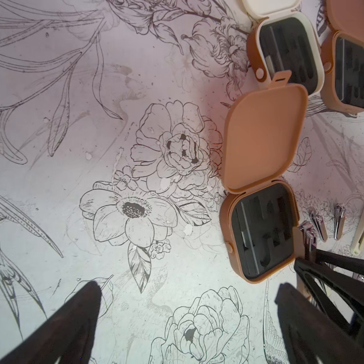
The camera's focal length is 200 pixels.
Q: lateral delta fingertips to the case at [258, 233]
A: right by 3.4 in
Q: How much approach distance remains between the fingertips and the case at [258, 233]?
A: 5.6 in
